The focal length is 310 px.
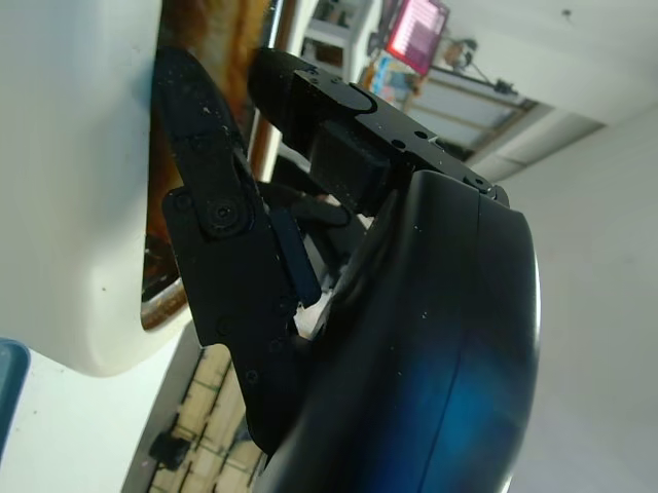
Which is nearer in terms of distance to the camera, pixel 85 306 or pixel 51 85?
pixel 51 85

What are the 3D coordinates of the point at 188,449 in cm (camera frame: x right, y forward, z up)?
(-108.0, 257.2, -174.8)

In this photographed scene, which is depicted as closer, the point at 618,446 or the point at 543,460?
the point at 618,446

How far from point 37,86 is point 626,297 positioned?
3.015m

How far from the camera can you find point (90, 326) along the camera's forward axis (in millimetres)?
92

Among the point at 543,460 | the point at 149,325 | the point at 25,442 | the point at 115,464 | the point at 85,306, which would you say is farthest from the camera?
the point at 543,460

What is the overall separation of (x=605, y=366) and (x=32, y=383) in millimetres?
2874

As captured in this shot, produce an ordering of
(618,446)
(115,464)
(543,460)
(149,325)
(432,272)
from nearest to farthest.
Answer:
(432,272) < (149,325) < (115,464) < (618,446) < (543,460)

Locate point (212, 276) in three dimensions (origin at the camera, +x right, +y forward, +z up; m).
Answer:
(-0.025, 0.072, -0.008)

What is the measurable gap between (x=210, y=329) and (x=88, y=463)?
541 millimetres

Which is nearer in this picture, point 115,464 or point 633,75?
point 115,464

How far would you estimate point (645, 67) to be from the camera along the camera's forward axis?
2.244m

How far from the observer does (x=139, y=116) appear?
0.079 metres

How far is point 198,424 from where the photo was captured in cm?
261.0

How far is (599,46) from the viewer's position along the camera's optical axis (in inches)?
90.06

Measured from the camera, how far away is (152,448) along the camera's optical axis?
2498 mm

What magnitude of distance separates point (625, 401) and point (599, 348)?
36.7 cm

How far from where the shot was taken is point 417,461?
0.051m

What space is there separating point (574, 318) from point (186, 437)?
3277 millimetres

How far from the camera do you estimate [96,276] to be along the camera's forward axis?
86 millimetres

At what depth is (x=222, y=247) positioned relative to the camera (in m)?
0.073

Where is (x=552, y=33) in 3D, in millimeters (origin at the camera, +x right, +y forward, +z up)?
(1849, 2369, 1635)

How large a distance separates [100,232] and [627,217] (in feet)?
10.908
